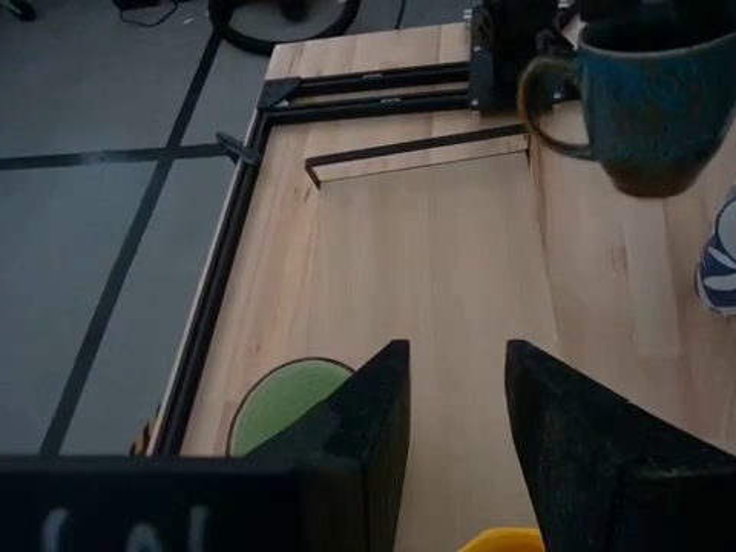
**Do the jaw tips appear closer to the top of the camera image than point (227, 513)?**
yes

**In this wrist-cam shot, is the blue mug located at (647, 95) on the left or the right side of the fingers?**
right

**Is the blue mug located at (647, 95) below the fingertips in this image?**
no

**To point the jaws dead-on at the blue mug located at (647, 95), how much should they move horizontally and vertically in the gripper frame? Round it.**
12 cm to the right and 6 cm up

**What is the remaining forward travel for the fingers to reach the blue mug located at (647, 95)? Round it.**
21 cm

